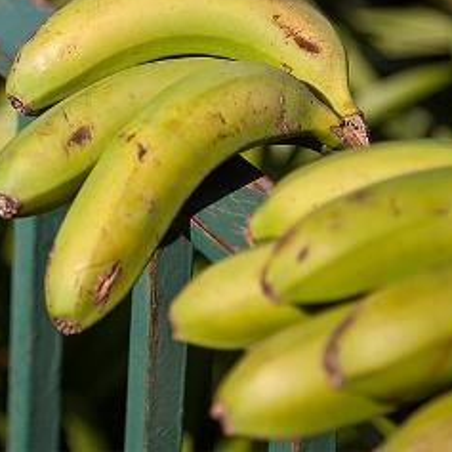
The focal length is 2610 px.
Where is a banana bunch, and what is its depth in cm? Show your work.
Position in the image: (157, 115)
Opposite edges: (0, 214), (302, 0)
Apparent size = √((302 - 0)² + (214 - 0)²) = 370 px
Real size ≈ 16.2 cm
Distance = focal length × real size / apparent size = 2610 × 16.2 / 370 = 114.3 cm
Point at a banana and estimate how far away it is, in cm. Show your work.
Position in the image: (182, 31)
Opposite edges: (25, 42), (334, 35)
Apparent size = √((334 - 25)² + (42 - 35)²) = 309 px
Real size ≈ 14.0 cm
Distance = focal length × real size / apparent size = 2610 × 14.0 / 309 = 118.3 cm
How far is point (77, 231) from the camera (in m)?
1.104
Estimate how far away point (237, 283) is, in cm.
105.2
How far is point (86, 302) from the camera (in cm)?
109.7
